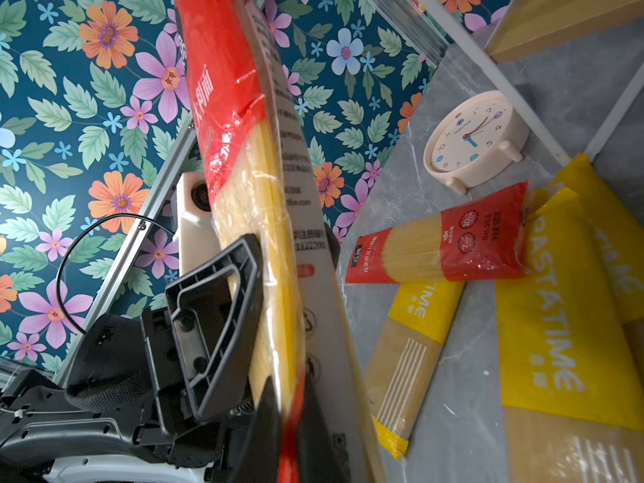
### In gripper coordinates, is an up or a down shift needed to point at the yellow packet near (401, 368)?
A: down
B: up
A: down

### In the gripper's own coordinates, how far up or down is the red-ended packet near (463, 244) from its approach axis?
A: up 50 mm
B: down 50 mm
B: down 50 mm

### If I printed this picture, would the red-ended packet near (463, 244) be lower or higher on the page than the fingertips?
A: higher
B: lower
A: higher

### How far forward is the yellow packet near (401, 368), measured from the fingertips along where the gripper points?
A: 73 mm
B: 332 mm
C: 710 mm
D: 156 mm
D: 156 mm

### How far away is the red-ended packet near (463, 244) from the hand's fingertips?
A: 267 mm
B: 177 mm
A: 267 mm

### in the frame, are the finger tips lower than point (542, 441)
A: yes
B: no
B: no

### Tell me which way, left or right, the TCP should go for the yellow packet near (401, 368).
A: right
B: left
A: right

